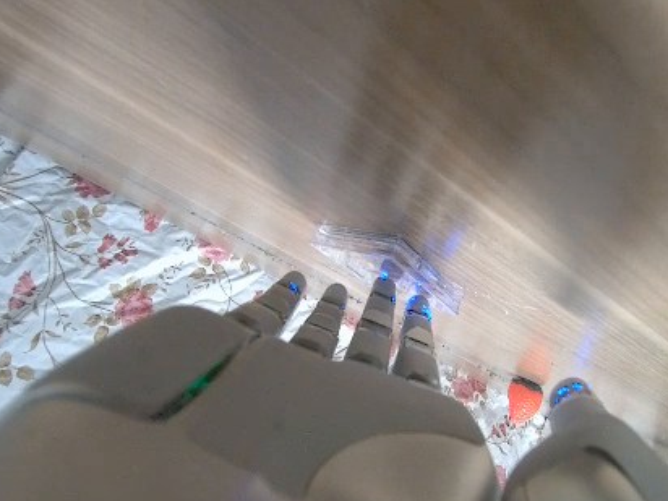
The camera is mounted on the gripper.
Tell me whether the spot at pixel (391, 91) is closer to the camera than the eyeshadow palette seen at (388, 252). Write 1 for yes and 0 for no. 1
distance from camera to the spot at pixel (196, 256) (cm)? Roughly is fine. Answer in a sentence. Measured from the camera, the spot at pixel (196, 256) is 71 cm away.
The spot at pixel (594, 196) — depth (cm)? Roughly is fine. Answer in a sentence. Measured from the camera, the spot at pixel (594, 196) is 8 cm away.
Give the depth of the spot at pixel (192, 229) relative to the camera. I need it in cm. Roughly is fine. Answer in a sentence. From where the picture was taken, the spot at pixel (192, 229) is about 63 cm away.
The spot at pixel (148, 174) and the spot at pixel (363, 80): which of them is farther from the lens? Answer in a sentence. Between the spot at pixel (148, 174) and the spot at pixel (363, 80), the greater distance from the camera belongs to the spot at pixel (148, 174).
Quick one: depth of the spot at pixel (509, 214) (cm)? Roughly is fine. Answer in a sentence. The spot at pixel (509, 214) has a depth from the camera of 11 cm.
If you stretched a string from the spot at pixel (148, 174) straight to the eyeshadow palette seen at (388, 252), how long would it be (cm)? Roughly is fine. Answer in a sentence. The estimated distance from the eyeshadow palette seen at (388, 252) to the spot at pixel (148, 174) is 26 cm.
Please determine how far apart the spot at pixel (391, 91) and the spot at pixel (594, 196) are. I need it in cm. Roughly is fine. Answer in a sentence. The distance separating the spot at pixel (391, 91) and the spot at pixel (594, 196) is roughly 6 cm.
